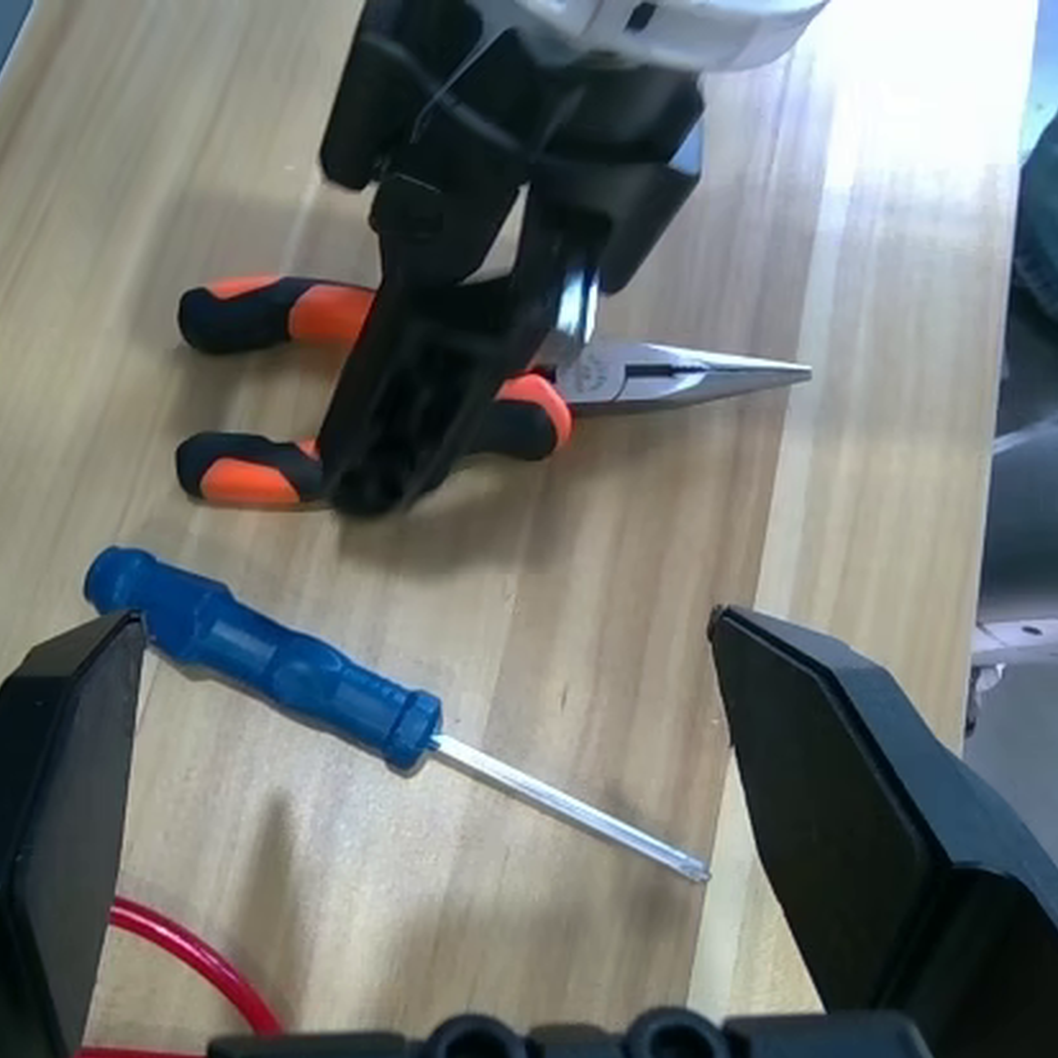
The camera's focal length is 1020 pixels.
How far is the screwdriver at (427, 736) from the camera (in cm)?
23.9
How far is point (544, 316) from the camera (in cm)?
19.5
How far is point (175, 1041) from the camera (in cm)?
22.7
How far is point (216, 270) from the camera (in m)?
0.28
